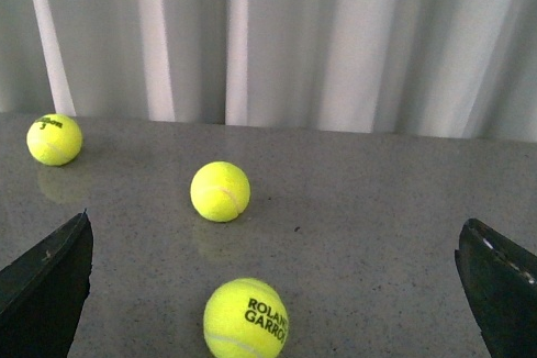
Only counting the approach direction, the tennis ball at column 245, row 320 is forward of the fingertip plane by fourteen centimetres.
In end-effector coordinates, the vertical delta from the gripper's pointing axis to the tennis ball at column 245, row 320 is twenty-two centimetres down.
